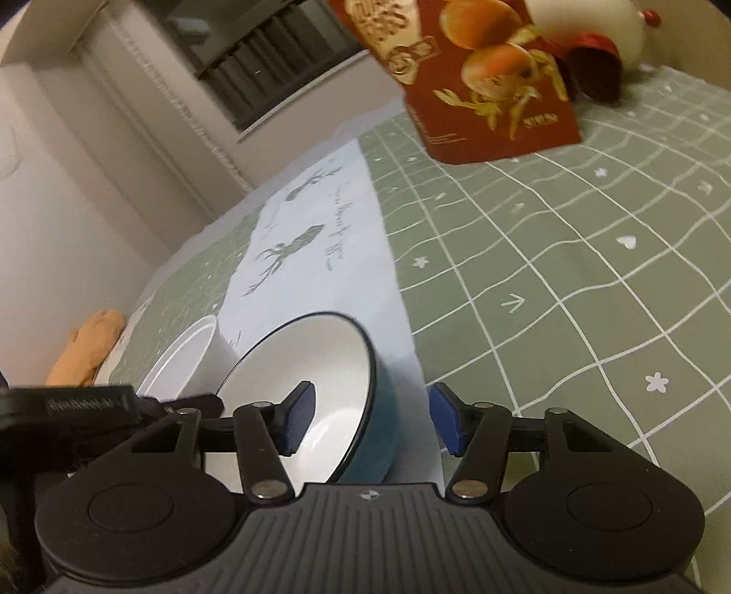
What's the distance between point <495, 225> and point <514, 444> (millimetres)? approx. 233 mm
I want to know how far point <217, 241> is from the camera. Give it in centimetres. approx. 92.5 cm
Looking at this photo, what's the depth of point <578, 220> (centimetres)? approx. 22.2 cm
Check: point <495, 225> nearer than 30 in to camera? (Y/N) Y
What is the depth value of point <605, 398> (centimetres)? approx. 13.5 cm
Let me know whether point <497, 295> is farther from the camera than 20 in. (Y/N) N
